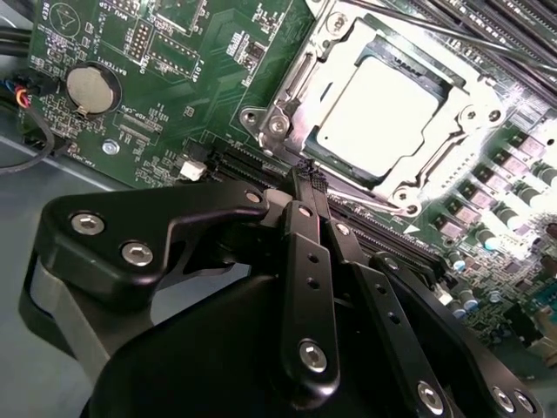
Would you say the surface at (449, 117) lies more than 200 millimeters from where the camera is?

no

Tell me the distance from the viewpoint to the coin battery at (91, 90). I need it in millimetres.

147 millimeters

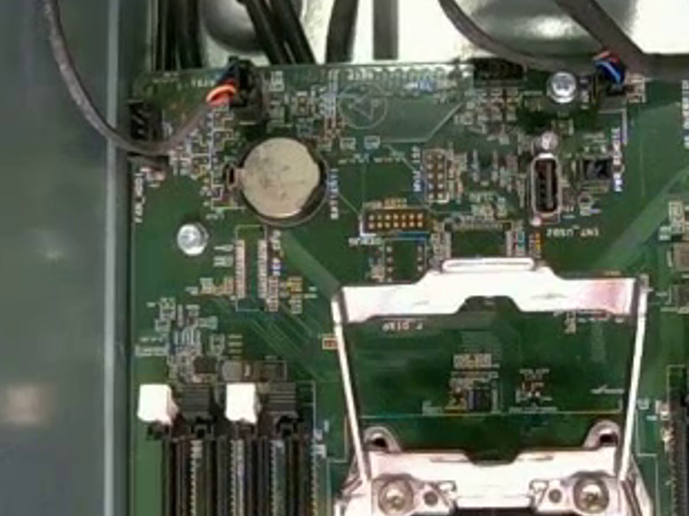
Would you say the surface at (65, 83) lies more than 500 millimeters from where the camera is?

no

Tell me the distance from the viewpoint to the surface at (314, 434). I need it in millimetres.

219 millimeters

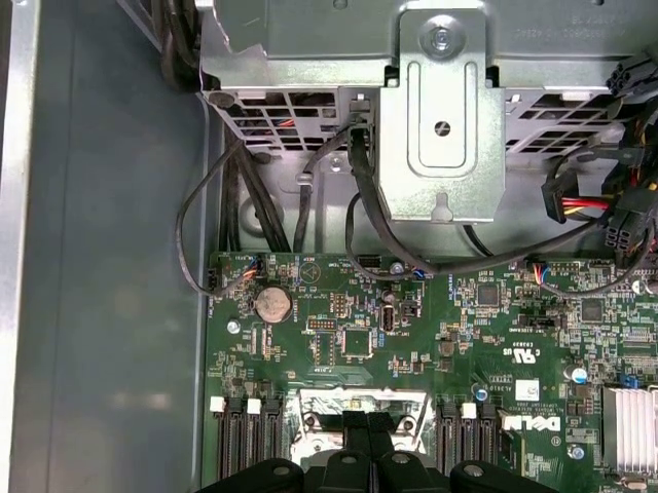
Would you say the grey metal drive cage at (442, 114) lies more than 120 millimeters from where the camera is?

yes

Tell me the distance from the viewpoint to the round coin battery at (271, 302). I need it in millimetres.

232 millimeters

